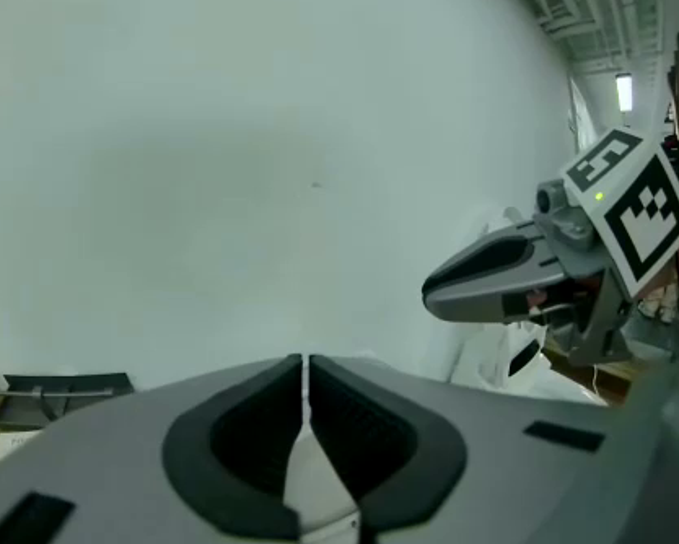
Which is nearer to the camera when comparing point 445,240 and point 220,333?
point 220,333

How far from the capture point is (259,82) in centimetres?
36.0

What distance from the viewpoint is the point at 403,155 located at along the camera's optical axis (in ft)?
1.880

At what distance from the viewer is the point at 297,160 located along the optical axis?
439 mm

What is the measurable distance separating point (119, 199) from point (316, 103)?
42.0 cm

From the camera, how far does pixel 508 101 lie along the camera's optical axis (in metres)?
0.827

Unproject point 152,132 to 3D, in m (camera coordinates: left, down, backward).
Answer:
(0.308, -0.227, -0.292)

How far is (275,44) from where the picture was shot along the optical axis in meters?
0.352

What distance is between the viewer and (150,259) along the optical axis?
0.346 m

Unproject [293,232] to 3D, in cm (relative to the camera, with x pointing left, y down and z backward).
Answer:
(8.9, -7.8, -47.2)

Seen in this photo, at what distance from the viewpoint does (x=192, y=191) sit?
0.356 metres

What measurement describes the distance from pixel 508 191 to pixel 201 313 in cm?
113.3

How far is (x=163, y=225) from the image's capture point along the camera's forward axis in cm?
34.4

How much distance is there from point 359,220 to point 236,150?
299mm

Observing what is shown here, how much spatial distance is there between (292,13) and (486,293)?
0.620m

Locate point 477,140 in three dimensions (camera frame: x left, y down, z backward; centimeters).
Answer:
(-49.0, -42.7, -72.9)

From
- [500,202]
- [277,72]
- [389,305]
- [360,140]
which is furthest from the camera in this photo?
[500,202]

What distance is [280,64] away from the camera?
1.211 feet

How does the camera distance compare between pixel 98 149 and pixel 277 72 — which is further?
pixel 277 72

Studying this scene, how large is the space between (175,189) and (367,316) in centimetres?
51.0

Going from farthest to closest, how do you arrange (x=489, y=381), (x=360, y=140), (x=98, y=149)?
(x=489, y=381), (x=360, y=140), (x=98, y=149)

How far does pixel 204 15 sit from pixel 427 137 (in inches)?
24.03
